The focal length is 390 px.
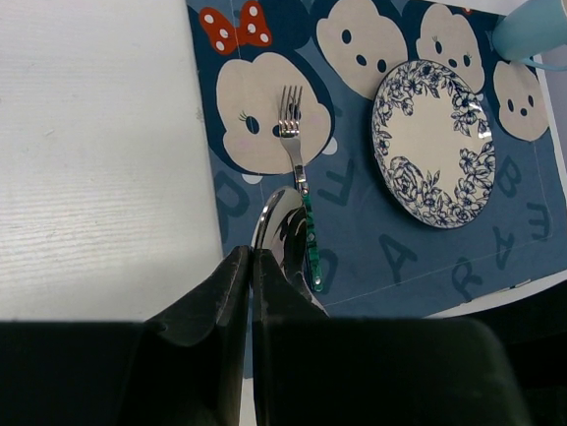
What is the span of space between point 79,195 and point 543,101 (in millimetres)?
705

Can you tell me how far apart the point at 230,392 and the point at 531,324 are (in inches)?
4.63

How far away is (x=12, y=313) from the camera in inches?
10.89

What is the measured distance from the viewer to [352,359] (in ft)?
0.107

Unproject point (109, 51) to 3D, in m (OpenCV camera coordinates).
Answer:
(-0.155, -0.143, 0.332)

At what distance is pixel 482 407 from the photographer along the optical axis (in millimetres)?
31

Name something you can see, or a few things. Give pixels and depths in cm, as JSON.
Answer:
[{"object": "placemat", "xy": [419, 255], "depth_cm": 47.0}]

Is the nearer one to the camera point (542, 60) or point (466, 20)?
point (466, 20)

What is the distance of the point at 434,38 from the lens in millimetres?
535

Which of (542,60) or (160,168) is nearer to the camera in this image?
(160,168)

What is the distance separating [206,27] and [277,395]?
408mm

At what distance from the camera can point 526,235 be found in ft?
1.886

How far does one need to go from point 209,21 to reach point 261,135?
125 millimetres

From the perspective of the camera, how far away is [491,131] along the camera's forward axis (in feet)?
1.860

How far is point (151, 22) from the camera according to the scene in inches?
13.91

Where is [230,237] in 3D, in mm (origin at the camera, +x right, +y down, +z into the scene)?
(-50, 23, 363)

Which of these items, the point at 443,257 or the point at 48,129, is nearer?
the point at 48,129

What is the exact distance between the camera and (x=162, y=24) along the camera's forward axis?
14.10 inches
